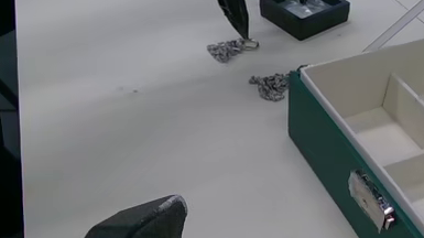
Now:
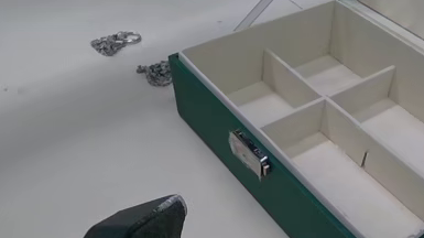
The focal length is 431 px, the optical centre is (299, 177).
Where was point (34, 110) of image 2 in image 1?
[146, 113]
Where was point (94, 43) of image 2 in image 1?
[210, 48]
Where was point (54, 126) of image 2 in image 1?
[163, 132]
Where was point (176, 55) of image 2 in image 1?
[298, 73]
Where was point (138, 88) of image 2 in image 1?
[248, 100]
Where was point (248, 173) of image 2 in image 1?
[364, 220]
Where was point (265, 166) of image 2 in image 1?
[389, 219]
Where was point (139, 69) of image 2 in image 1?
[252, 80]
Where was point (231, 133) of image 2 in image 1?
[353, 173]
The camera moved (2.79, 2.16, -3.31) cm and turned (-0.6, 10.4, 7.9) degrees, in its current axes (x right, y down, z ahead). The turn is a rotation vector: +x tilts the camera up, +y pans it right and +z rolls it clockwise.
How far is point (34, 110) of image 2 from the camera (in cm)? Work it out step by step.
In image 1: (146, 113)
Lens distortion: small
Without the rotation = (146, 113) rotated by (0.6, -10.4, -7.9) degrees = (42, 132)
Shift in y = 132 - 110 = 22 px
Pixels from centre = 132 - 177 = -45 px
Depth = (focal length * move down - pixels from centre * move ahead) / shift = (431 * 2.16 - (-45) * (-3.31)) / 22 = (930.96 - 148.95) / 22 = 782.01 / 22 = 35.5 cm
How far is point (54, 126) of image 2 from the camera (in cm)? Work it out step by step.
In image 1: (163, 132)
Lens distortion: small
Without the rotation = (163, 132) rotated by (0.6, -10.4, -7.9) degrees = (65, 150)
Shift in y = 150 - 126 = 24 px
Pixels from centre = 150 - 177 = -27 px
Depth = (focal length * move down - pixels from centre * move ahead) / shift = (431 * 2.16 - (-27) * (-3.31)) / 24 = (930.96 - 89.37) / 24 = 841.59 / 24 = 35.1 cm
